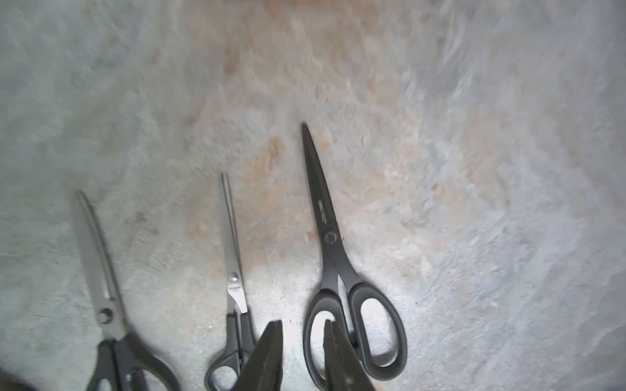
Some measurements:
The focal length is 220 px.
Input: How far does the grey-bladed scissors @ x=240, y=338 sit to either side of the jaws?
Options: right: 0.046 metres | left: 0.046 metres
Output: left: 0.046 metres
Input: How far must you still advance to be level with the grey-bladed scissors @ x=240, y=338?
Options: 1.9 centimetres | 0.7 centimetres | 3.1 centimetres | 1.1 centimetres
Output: 3.1 centimetres
